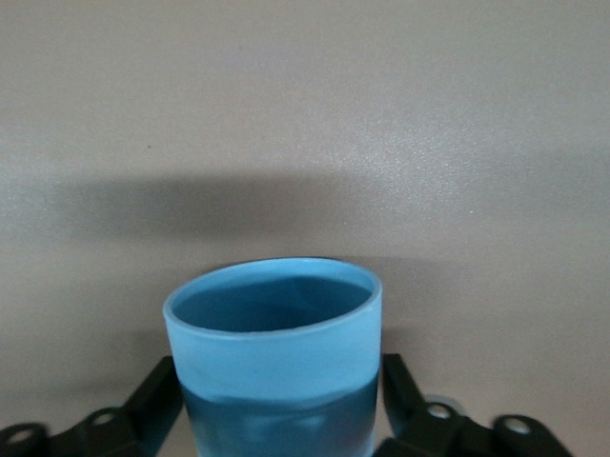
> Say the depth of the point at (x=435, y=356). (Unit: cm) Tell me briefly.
About 18 cm from the camera.
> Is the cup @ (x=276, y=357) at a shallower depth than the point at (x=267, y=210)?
yes
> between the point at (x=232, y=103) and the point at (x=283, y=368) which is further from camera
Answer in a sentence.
I'd go with the point at (x=232, y=103).
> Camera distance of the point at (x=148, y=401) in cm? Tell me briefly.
Looks like 12 cm.
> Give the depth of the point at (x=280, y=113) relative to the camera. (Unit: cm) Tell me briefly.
17 cm or so.
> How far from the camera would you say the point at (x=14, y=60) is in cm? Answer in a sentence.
It's about 16 cm away.
